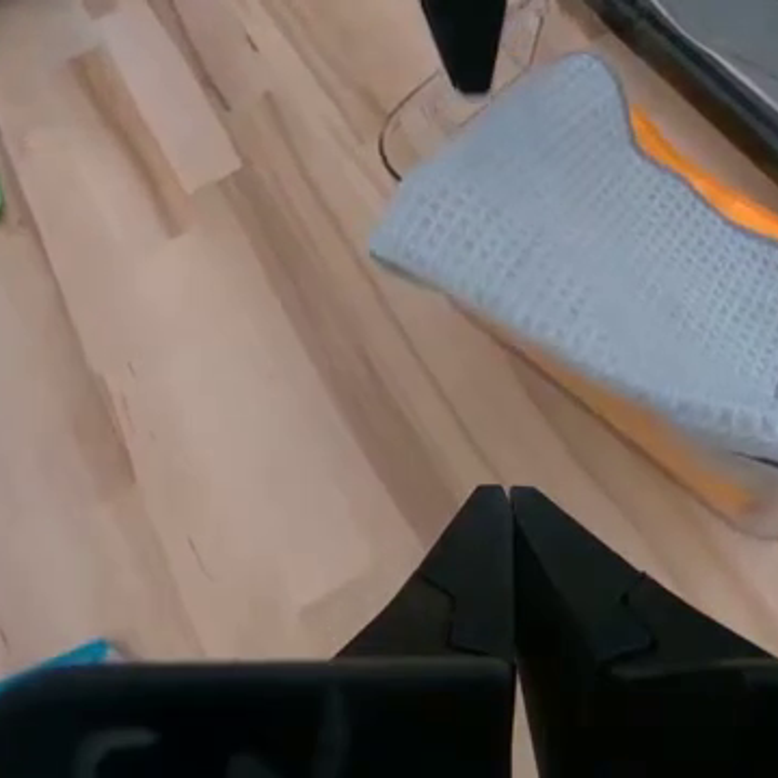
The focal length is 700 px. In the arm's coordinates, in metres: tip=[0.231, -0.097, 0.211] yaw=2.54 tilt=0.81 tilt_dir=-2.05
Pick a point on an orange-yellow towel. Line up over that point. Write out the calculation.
Orange-yellow towel: pixel (748, 217)
Spot straight below the gripper: (535, 648)
Error right in the picture ≈ 0.124 m
Error up in the picture ≈ 0.215 m
Picture right, in the arm's axes = (cos(yaw), sin(yaw)) = (cos(2.54), sin(2.54)) = (-0.824, 0.566)
Picture up, in the arm's axes = (-sin(yaw), cos(yaw)) = (-0.566, -0.824)
Move = error right * picture right + error up * picture up = 0.124 * (-0.824, 0.566) + 0.215 * (-0.566, -0.824) = (-0.224, -0.107) m
New position = tip + move = (0.231, -0.097) + (-0.224, -0.107) = (0.007, -0.204) m
Distance to move = sqrt((-0.224)^2 + (-0.107)^2) = 0.248 m
Lined up before moving (within 0.02 m)? 0.248 >= 0.02, so no
